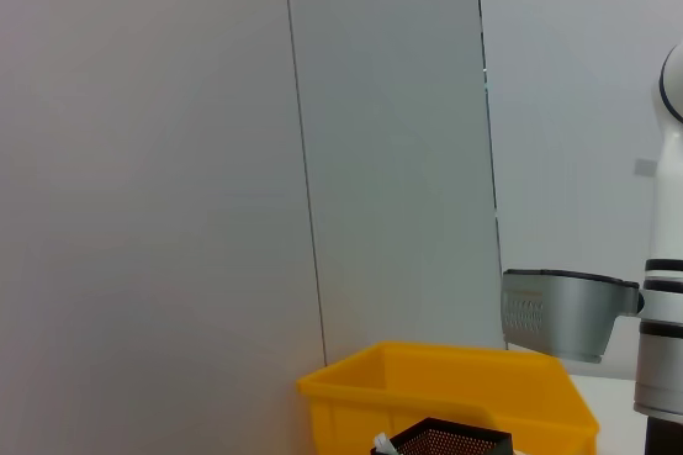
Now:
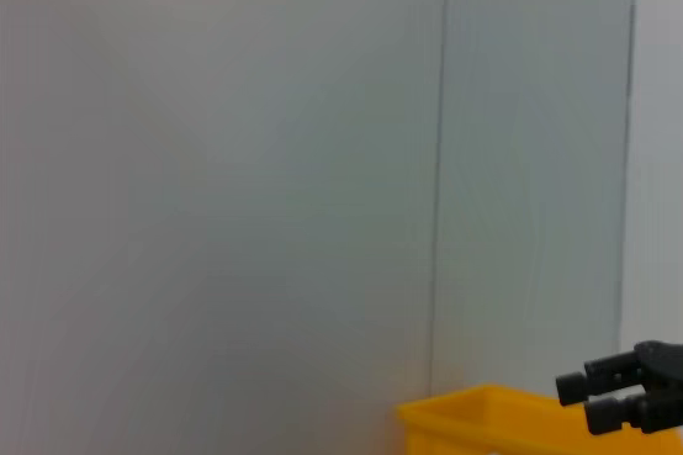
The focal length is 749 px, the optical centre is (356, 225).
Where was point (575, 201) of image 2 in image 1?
[448, 151]
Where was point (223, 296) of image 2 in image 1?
[98, 307]
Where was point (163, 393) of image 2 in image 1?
[47, 416]
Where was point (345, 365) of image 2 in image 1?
[238, 350]
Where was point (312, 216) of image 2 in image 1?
[182, 209]
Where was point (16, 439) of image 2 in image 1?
out of view
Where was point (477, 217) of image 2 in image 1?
[354, 182]
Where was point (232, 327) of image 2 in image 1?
[112, 336]
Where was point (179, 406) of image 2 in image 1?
[67, 425]
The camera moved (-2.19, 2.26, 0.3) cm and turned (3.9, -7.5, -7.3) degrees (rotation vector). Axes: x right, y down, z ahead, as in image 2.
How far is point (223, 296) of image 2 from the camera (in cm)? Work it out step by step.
Same point in image 1: (98, 307)
Lens distortion: small
Corrected for the turn = (98, 307) rotated by (-3.9, 7.5, 7.3) degrees = (191, 329)
Shift in y = 329 − 296 = 33 px
Pixels from centre = 329 − 225 = 104 px
Depth = (focal length × move down − pixels from centre × move ahead) / shift = (749 × 2.26 − 104 × 0.3) / 33 = (1692.74 − 31.2) / 33 = 1661.54 / 33 = 50.3 cm
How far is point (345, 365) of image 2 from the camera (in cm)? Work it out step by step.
Same point in image 1: (238, 350)
Lens distortion: small
Corrected for the turn = (238, 350) rotated by (-3.9, 7.5, 7.3) degrees = (318, 391)
Shift in x = 318 − 345 = -27 px
Pixels from centre = 318 − 356 = -38 px
Depth = (focal length × move right − pixels from centre × move ahead) / shift = (749 × (-2.19) − (-38) × 0.3) / (-27) = (-1640.31 − (-11.4)) / (-27) = -1628.91 / (-27) = 60.3 cm
